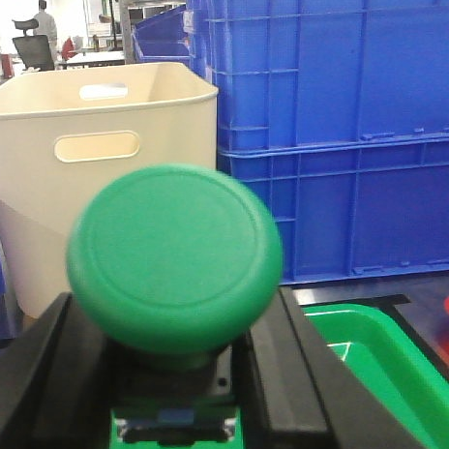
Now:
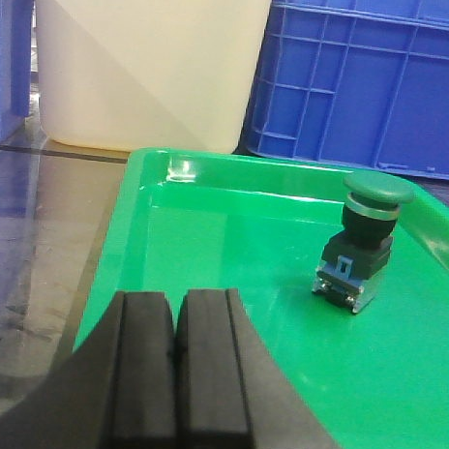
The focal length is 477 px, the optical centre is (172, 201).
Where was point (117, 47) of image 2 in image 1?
hidden
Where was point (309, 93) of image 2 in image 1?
hidden
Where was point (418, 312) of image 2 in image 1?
out of view
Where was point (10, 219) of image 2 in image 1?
out of view
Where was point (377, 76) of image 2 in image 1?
[333, 196]
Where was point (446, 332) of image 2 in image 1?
out of view
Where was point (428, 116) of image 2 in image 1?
[390, 219]
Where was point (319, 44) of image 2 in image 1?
[270, 182]
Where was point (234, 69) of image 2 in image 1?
hidden
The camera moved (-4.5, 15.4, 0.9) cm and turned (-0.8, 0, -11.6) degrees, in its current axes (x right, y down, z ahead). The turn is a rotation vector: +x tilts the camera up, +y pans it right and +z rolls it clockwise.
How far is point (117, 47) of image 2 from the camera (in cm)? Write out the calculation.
In image 1: hidden, so can't triangulate
Depth ≈ 46.1 cm
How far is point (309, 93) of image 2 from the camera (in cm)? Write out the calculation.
In image 1: hidden, so can't triangulate
Depth ≈ 51.2 cm
